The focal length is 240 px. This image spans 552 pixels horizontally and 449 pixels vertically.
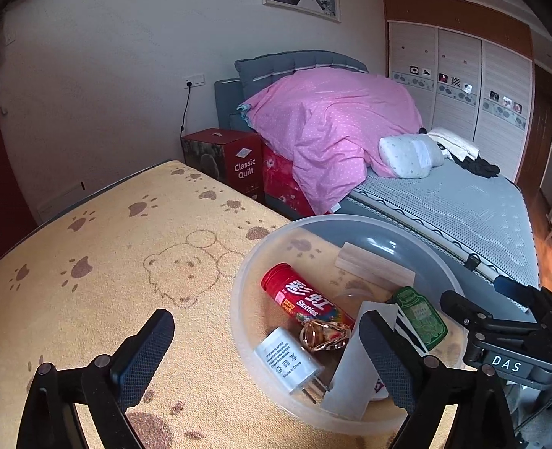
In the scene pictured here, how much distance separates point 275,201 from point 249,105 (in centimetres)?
67.4

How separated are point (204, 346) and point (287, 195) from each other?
1.25 meters

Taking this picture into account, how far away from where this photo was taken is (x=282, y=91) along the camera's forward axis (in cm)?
139.7

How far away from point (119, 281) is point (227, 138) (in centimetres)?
120.8

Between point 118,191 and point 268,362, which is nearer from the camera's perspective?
point 268,362

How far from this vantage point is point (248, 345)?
0.476ft

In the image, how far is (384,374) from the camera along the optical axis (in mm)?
72

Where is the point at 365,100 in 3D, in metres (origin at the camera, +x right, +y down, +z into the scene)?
(0.515, -0.716, 1.148)

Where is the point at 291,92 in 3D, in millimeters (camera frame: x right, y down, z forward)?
(105, -832, 1319)

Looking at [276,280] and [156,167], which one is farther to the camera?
[156,167]

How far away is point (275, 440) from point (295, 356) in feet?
0.23

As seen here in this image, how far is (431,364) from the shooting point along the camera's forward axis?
0.195ft

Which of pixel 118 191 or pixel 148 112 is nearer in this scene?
pixel 118 191

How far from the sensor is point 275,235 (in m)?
0.24

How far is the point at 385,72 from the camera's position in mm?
2739

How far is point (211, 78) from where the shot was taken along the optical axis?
1.45 m

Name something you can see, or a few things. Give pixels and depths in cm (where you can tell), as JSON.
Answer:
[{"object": "clear plastic bowl", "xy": [249, 279]}, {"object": "yellow paw-print cloth", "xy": [112, 252], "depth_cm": 26.0}, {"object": "gold clip", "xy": [324, 335], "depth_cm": 15.8}, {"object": "white card", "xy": [356, 367], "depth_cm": 13.0}, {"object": "white charger", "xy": [287, 360], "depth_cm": 13.5}, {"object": "wooden block", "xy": [375, 266], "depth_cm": 23.0}]

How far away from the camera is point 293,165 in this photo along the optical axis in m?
1.24
